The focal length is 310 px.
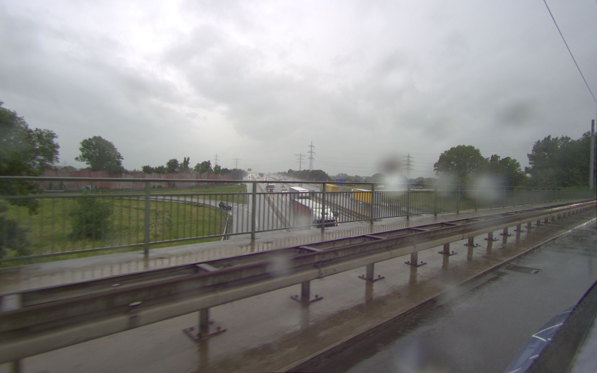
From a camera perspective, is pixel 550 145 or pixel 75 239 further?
pixel 550 145

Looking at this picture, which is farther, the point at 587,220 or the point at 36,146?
the point at 36,146

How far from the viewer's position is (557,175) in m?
52.3

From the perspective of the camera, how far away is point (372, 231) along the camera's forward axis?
27.6ft

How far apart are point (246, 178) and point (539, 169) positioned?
64124 millimetres

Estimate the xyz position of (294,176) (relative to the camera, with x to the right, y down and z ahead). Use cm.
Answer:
(-1, -16, 821)

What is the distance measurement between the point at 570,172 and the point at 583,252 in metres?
60.9

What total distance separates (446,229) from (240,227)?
13.7 feet

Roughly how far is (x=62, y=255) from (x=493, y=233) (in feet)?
91.8

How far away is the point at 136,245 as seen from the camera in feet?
102

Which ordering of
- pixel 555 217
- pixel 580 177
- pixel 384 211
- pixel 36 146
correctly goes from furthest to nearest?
pixel 36 146
pixel 580 177
pixel 555 217
pixel 384 211

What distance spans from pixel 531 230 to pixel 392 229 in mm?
4513

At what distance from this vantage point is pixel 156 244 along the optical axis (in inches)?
1305

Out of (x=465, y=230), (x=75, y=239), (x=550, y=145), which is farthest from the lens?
(x=550, y=145)

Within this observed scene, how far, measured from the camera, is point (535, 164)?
187ft

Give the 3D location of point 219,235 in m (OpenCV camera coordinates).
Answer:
(-9.52, 6.48, 39.45)

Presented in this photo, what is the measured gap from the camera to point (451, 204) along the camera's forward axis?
557 inches

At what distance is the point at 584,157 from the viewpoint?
58.6 meters

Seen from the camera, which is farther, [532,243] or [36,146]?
[36,146]

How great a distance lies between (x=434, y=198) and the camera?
13058 millimetres

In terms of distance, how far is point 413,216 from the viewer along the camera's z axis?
1197cm

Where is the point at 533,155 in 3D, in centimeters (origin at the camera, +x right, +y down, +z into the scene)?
(4495, -501, 5812)

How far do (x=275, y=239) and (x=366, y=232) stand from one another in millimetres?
30938
